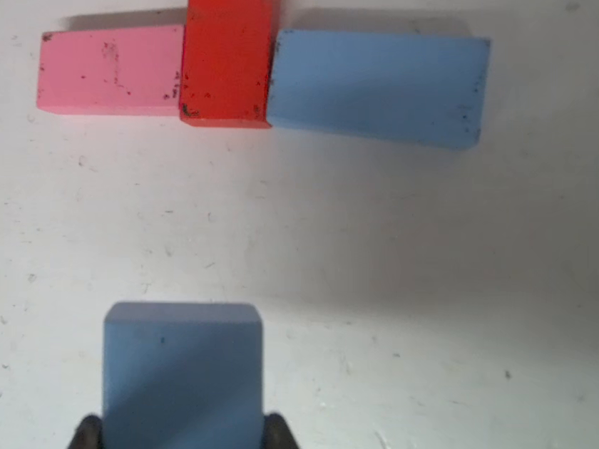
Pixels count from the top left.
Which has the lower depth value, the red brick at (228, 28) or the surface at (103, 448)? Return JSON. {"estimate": "surface at (103, 448)"}
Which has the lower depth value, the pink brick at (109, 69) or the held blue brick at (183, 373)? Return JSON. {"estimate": "held blue brick"}
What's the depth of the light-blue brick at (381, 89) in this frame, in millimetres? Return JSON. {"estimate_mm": 148}
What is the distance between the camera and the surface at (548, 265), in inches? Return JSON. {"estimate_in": 6.3}
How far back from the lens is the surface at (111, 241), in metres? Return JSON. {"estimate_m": 0.176}
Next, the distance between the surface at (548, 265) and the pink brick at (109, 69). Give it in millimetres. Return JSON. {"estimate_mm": 148}
